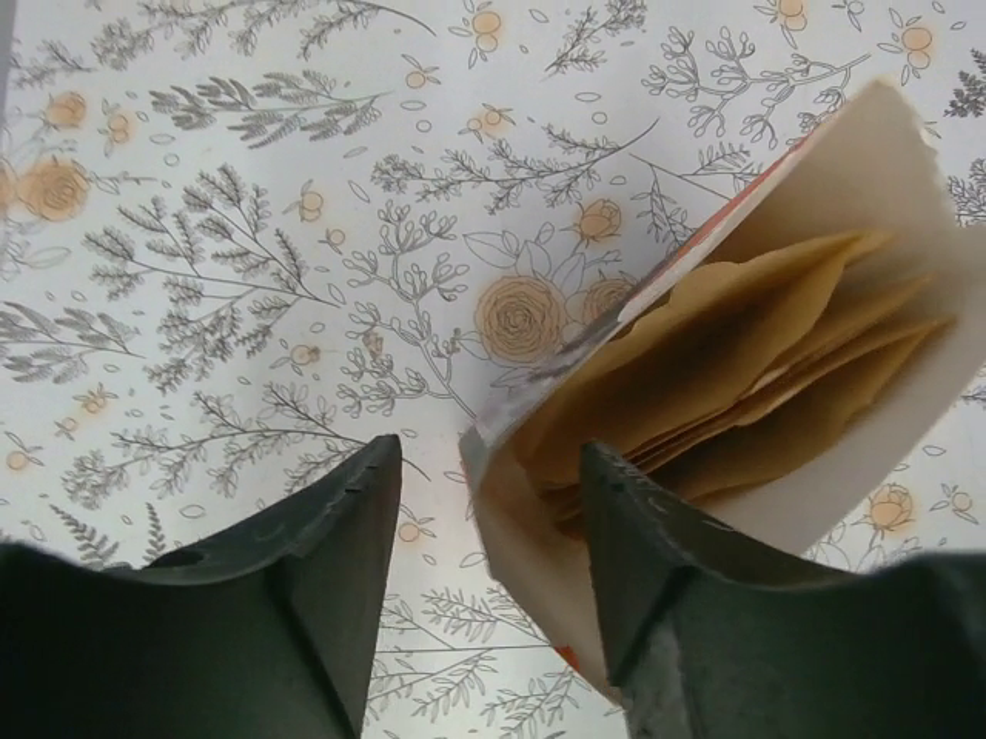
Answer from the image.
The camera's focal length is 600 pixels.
Estimate how far the box at pixel <902, 177> sits to the left or right of the gripper tips.

9.6 centimeters to the right.

Would the box at pixel <902, 177> remain out ahead of the end effector after it moves 2.4 centimeters forward? (Y/N)

Y.

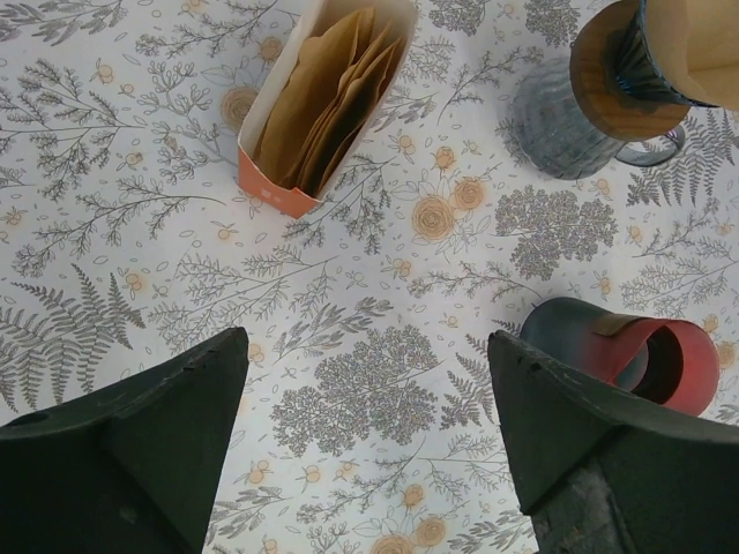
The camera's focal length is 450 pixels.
Estimate how far the dripper at pixel <601, 87> sits to the left or right of the gripper tips.

16.2 centimeters to the right.

Would the dripper at pixel <601, 87> remain out ahead of the end effector after it moves 10 centimeters forward? (Y/N)

Y.

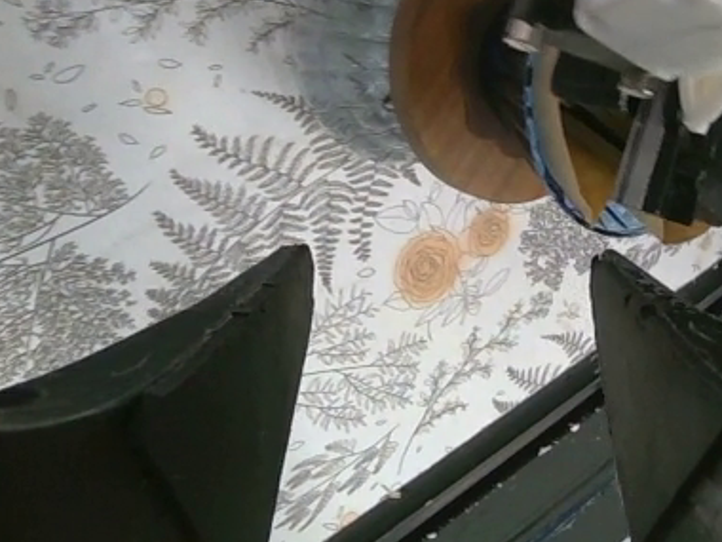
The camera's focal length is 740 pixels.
Would the dripper at pixel <455, 82> remain out ahead of the end effector after it moves 20 centimeters forward? (Y/N)

N.

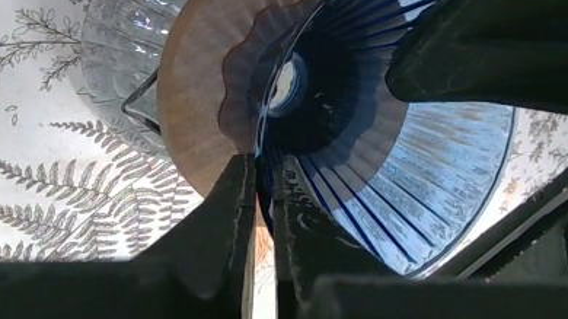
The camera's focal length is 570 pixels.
Would the round wooden collar at pixel <198, 51> remain out ahead of the end effector after it moves 2 centimeters forward? (Y/N)

Y.

